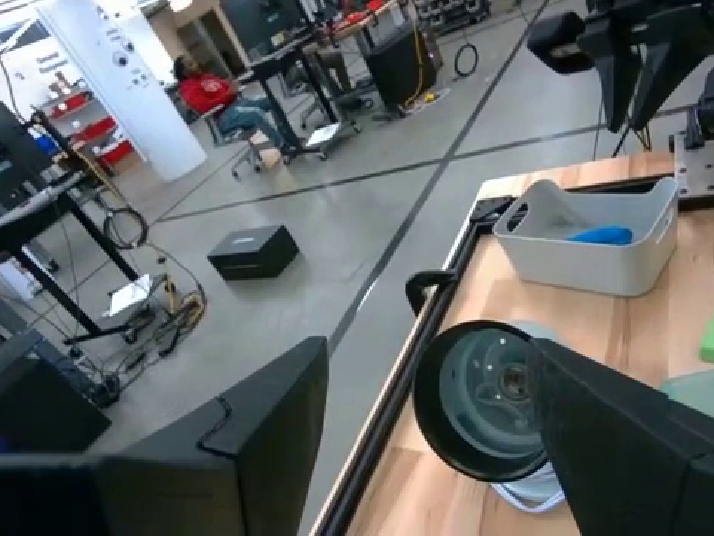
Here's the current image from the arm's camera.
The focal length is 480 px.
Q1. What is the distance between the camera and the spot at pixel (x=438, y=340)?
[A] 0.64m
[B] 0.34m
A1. B

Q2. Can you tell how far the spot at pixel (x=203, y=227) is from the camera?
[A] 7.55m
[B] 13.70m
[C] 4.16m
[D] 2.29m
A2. C

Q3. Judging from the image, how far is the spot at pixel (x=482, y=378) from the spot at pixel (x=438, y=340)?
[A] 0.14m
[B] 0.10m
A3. B

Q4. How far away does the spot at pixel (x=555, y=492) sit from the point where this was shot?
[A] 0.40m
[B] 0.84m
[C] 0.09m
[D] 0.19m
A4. A

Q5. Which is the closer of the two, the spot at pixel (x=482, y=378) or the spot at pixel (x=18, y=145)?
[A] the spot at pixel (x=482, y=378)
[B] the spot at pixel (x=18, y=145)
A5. A

